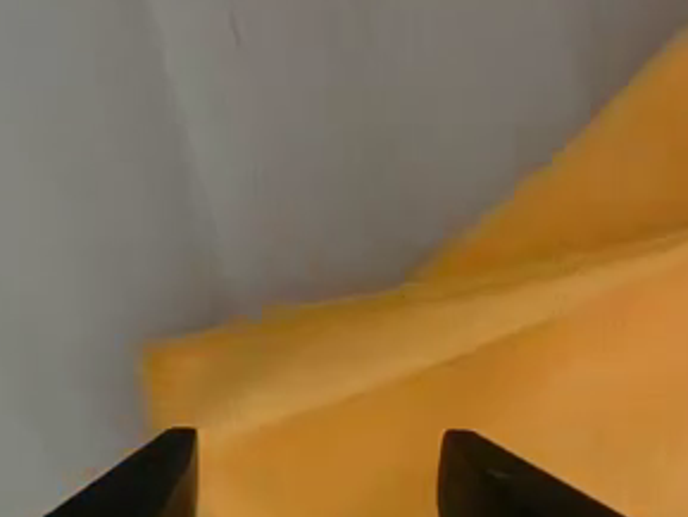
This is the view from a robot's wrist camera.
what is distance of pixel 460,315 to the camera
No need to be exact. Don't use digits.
Seven inches
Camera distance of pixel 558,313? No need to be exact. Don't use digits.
Seven inches
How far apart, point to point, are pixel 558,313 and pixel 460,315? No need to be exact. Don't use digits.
One inch
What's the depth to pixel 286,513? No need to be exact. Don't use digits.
Seven inches
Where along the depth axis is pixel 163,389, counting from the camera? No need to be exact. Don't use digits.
Seven inches
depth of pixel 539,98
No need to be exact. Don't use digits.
Seven inches
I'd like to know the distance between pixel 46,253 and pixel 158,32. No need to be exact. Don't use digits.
Two inches
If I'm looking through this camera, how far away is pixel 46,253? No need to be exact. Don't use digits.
Seven inches
